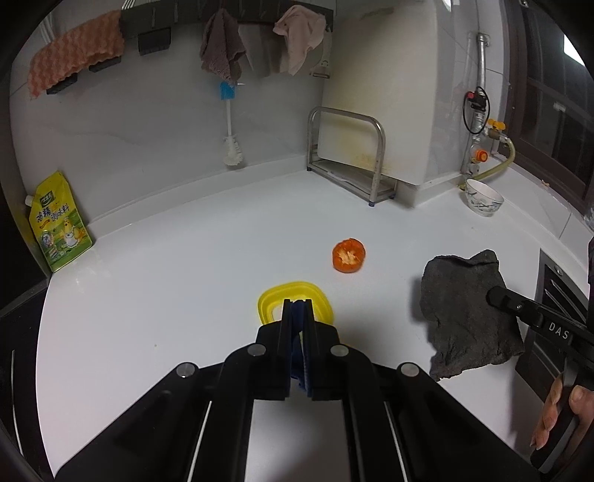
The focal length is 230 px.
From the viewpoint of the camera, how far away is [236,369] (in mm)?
67

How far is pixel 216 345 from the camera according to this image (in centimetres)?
20.9

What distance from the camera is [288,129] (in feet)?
1.556

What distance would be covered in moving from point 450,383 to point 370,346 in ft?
0.338

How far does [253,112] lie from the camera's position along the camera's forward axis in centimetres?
40.6

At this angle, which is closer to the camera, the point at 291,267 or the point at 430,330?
the point at 430,330

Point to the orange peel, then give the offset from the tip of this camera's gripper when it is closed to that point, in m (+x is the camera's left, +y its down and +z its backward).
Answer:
[348,256], offset (-0.064, -0.026, -0.150)

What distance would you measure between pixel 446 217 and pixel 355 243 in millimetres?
281

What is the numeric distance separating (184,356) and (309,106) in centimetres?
53.8

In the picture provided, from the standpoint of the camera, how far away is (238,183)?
481 mm

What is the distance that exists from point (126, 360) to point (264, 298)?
0.183 metres

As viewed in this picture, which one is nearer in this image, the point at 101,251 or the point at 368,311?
the point at 368,311

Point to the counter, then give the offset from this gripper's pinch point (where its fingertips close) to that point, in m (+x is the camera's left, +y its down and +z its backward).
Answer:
(185,260), offset (0.163, -0.019, -0.175)

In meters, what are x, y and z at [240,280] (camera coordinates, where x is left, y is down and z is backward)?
(0.071, 0.039, -0.280)

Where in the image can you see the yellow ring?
[297,289]

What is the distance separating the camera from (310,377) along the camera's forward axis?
6.9cm

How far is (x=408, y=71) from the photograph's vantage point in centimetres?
26.1

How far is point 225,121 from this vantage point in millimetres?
388

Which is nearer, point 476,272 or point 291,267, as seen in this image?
point 476,272

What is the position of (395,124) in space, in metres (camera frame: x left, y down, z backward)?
(-0.168, -0.214, -0.322)
